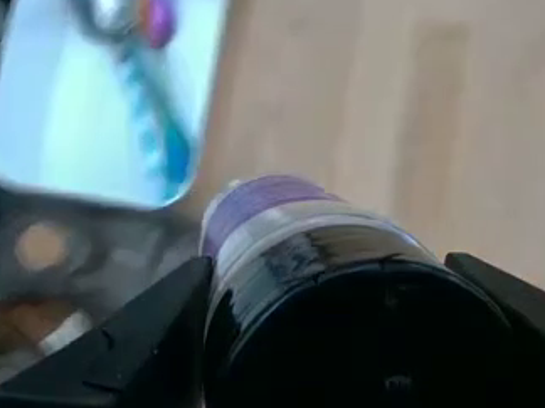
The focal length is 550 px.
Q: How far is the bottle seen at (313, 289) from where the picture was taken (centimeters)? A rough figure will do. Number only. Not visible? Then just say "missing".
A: 7
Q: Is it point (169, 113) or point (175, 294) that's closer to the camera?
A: point (175, 294)
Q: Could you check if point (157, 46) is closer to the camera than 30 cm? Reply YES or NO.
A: NO.
